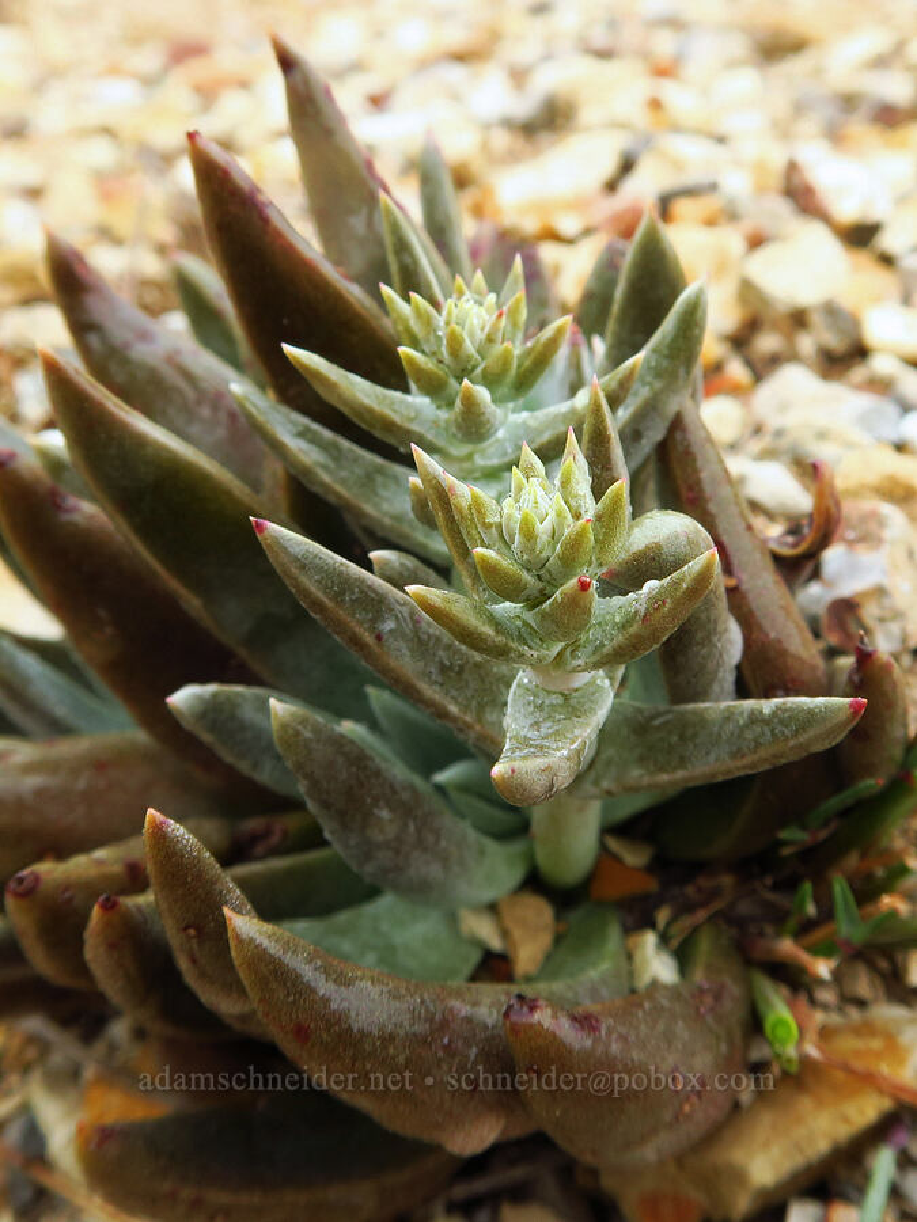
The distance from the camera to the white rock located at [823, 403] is 34 centimetres.
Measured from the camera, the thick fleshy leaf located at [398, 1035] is 23 centimetres away.
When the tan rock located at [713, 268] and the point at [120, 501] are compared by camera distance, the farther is the tan rock located at [713, 268].
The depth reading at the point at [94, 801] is 28 centimetres.
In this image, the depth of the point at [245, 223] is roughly 25 centimetres.
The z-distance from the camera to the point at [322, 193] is 28 centimetres.
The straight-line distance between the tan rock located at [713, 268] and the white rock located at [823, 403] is 6 centimetres.
